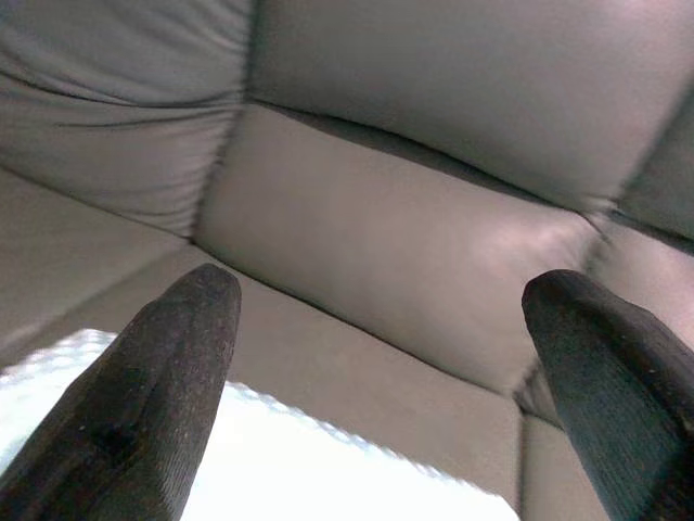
Q1. From where this photo was taken, how far away is the surface at (x=155, y=392) (cm)? Answer in a sentence.
A1. The z-distance from the camera to the surface at (x=155, y=392) is 6 cm.

Q2. How far from the camera would you say the surface at (x=644, y=119) is (cm)? Answer in a sentence.
A2. The surface at (x=644, y=119) sits 52 cm from the camera.

Q3. How much is the distance from the surface at (x=644, y=119) to the surface at (x=253, y=483) (cm)? Answer in a sentence.
A3. Measured point to point, the surface at (x=644, y=119) and the surface at (x=253, y=483) are 55 cm apart.

Q4. The surface at (x=236, y=410) further away than the surface at (x=253, y=483)?
A4. yes

Q5. What distance separates the surface at (x=418, y=145) from the camera (cm)? Answer in a sentence.
A5. The surface at (x=418, y=145) is at a depth of 64 cm.

Q6. In this picture, how far from the camera is the surface at (x=470, y=339) (cm)? Answer in a sentence.
A6. From where the picture was taken, the surface at (x=470, y=339) is about 59 cm away.

Q7. How far away does the surface at (x=235, y=307) sit from the point where this was shot (cm)? Answer in a sentence.
A7. Measured from the camera, the surface at (x=235, y=307) is 10 cm away.

Q8. How far apart, point to point, are the surface at (x=155, y=392) and the surface at (x=418, y=145) (cm)? Answer in a sentence.
A8. The 3D distance between the surface at (x=155, y=392) and the surface at (x=418, y=145) comes to 62 cm.

